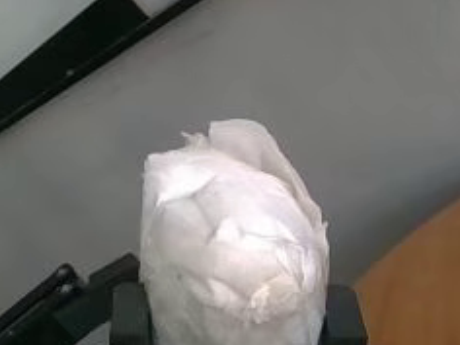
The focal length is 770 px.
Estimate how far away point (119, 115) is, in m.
0.91
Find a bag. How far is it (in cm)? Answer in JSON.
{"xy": [232, 283], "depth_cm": 13.6}
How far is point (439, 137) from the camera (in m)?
0.66
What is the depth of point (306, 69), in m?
0.69
